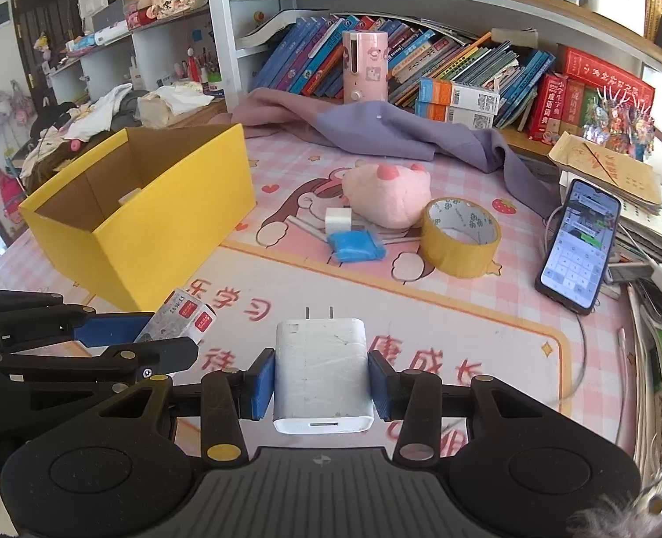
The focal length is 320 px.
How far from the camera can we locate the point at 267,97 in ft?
1.827

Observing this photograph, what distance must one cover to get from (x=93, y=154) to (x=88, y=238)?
25.6 centimetres

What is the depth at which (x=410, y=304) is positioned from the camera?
0.299 metres

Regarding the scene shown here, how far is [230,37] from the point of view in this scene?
54.6 cm

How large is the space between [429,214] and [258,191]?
239 millimetres

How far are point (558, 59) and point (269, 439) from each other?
0.743m

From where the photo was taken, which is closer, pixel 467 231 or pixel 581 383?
pixel 581 383

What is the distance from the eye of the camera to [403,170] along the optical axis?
12.88 inches

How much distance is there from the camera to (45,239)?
0.280 m

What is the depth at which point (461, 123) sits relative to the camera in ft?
1.698

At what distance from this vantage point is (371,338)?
0.274 meters

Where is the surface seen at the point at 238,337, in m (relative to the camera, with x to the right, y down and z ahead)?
(-0.081, 0.060, 0.278)

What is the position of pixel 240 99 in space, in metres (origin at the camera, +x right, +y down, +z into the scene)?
(-0.201, -0.385, 0.652)

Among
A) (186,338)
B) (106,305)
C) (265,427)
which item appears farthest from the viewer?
(106,305)

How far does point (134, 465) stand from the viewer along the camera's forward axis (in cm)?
4.4

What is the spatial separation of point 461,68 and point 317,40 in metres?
0.298

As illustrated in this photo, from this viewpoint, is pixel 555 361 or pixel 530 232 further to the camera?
pixel 530 232

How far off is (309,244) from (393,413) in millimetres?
281

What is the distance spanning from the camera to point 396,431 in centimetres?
21.4

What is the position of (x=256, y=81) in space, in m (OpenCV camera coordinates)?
(-0.174, -0.451, 0.683)

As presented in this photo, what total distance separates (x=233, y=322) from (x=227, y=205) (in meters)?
0.146

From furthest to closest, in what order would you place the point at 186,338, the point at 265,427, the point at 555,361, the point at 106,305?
the point at 106,305 > the point at 555,361 > the point at 265,427 > the point at 186,338

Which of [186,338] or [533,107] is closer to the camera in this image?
[186,338]
